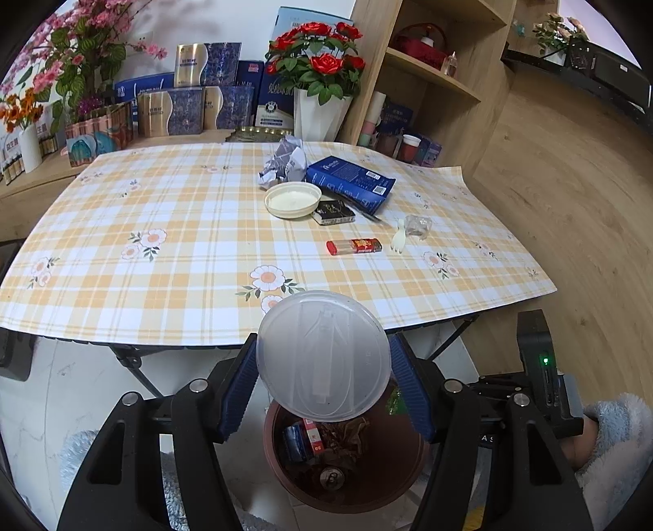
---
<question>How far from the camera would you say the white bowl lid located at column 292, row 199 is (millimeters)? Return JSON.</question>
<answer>{"estimate_mm": 406}</answer>
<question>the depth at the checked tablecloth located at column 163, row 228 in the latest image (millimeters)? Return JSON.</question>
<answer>{"estimate_mm": 298}</answer>
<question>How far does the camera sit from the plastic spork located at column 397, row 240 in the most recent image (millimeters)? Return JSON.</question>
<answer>{"estimate_mm": 398}</answer>
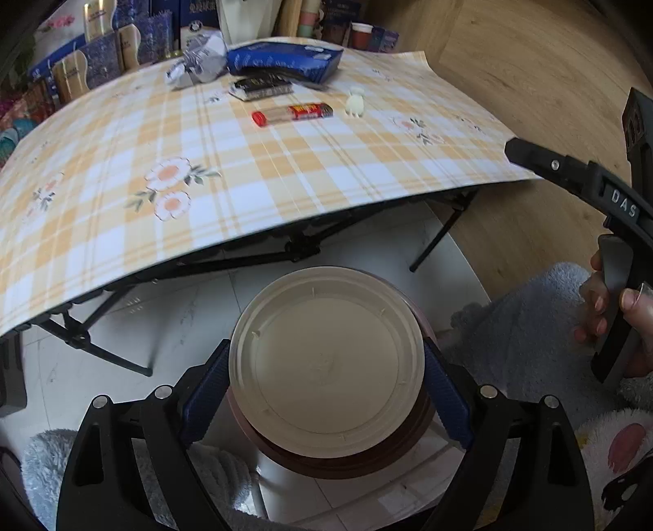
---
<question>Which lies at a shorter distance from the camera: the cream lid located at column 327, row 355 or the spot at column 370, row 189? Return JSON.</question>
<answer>{"estimate": "cream lid located at column 327, row 355"}</answer>
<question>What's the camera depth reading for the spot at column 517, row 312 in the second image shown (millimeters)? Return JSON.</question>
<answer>{"estimate_mm": 288}</answer>
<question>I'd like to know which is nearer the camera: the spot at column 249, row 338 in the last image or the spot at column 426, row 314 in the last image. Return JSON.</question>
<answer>{"estimate": "spot at column 249, row 338 in the last image"}</answer>
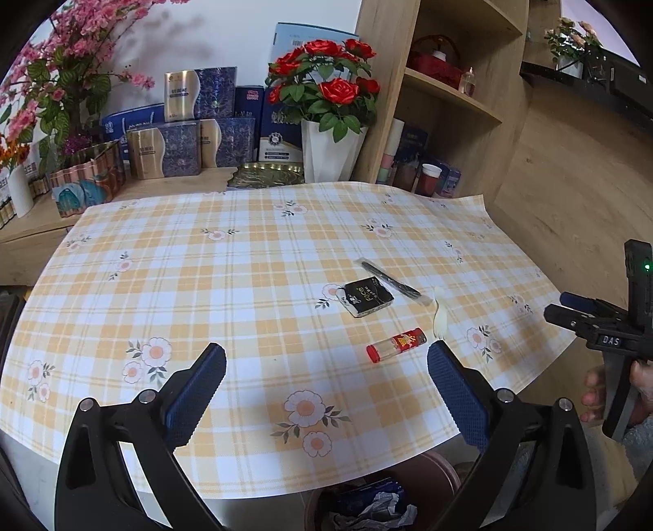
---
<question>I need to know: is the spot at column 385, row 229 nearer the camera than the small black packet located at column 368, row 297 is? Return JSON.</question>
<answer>{"estimate": false}</answer>
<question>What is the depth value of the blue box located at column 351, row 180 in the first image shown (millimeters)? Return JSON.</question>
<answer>{"estimate_mm": 432}</answer>
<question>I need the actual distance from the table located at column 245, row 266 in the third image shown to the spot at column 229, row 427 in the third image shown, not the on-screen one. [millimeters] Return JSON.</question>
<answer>{"estimate_mm": 227}</answer>
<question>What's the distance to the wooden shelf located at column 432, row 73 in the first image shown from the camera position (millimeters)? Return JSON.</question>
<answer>{"estimate_mm": 542}</answer>
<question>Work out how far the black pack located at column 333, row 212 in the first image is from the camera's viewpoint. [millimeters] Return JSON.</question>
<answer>{"estimate_mm": 385}</answer>
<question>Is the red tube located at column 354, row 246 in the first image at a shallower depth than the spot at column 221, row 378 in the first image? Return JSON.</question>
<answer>{"estimate": false}</answer>
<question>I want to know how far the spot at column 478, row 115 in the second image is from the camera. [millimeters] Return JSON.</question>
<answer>{"estimate_mm": 409}</answer>
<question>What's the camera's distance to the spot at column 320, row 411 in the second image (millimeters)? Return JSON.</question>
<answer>{"estimate_mm": 97}</answer>
